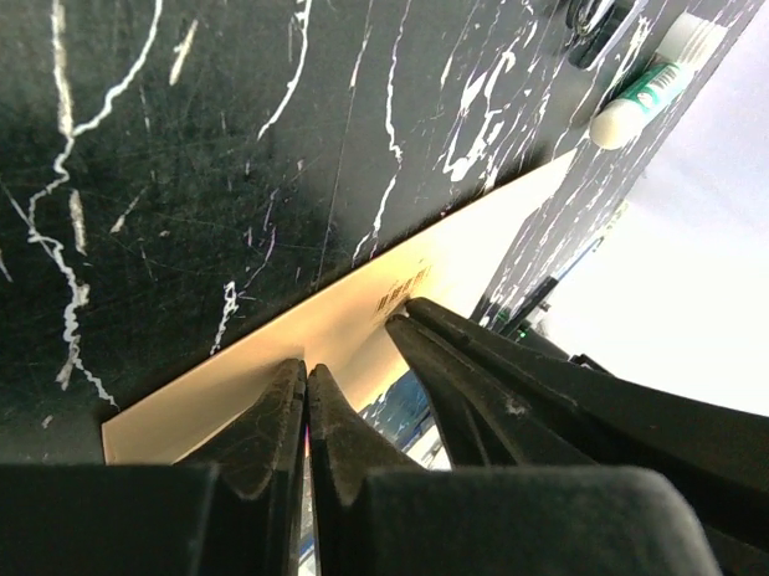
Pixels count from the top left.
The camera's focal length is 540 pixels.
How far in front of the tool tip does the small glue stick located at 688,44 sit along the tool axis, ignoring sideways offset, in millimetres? 174 millimetres.
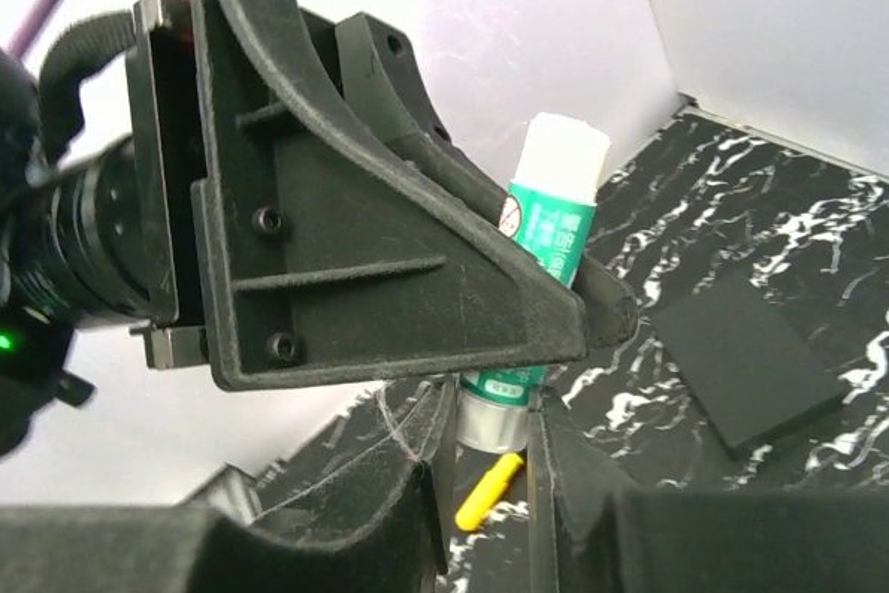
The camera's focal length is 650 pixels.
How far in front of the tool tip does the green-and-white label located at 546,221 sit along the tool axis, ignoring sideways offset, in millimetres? 21 millimetres.
